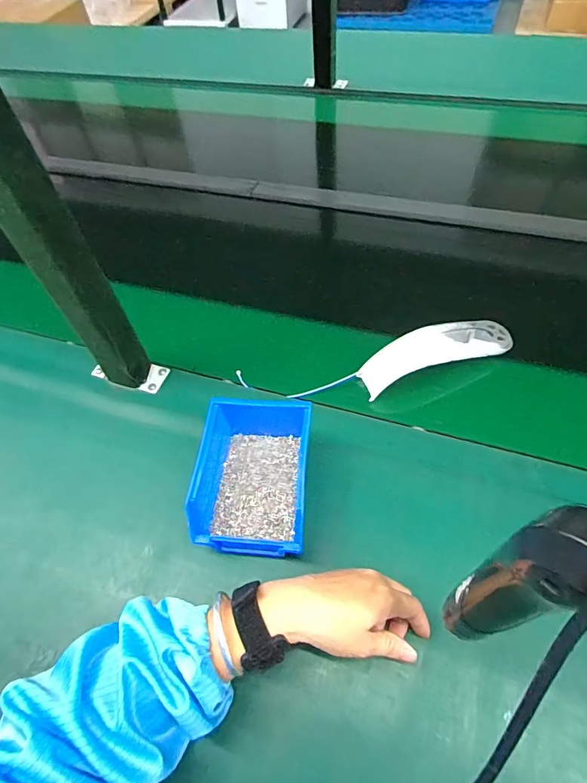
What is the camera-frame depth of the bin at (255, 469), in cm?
44.5
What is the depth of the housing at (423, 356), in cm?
54.5
